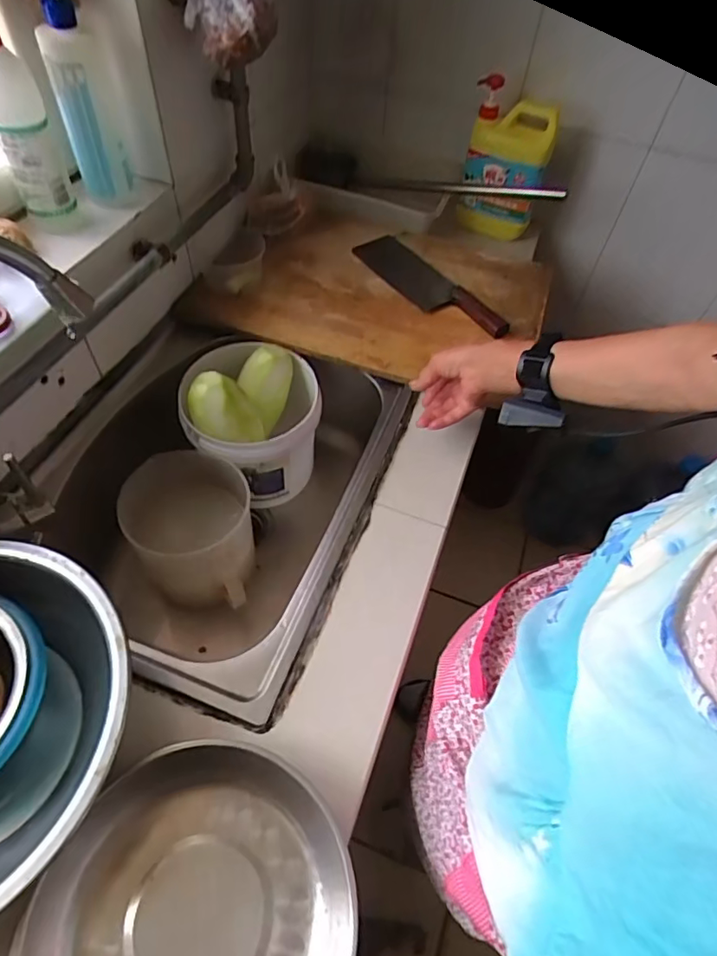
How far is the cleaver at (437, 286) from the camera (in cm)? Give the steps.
Opposite edges: (365, 242), (497, 338)
Actual size ≈ 27.4 cm
Size in the image = √((497 − 365)² + (338 − 242)²) = 163 px
Focal length ≈ 530 px
Depth = focal length × actual size / size in the image = 530 × 27.4 / 163 = 89.1 cm
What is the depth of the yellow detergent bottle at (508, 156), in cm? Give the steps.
Opposite edges: (504, 76), (478, 233)
Actual size ≈ 28.7 cm
Size in the image = √((504 − 478)² + (233 − 76)²) = 159 px
Depth = focal length × actual size / size in the image = 530 × 28.7 / 159 = 95.7 cm
